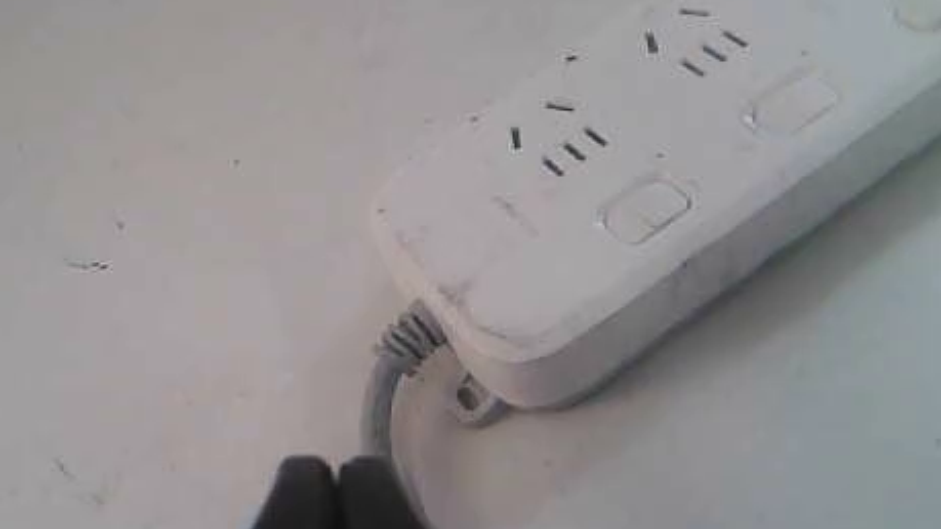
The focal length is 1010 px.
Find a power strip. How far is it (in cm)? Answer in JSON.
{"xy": [693, 124], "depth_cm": 22.4}
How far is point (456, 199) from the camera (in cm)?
23.3
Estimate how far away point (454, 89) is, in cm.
30.0
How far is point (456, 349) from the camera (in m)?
0.22
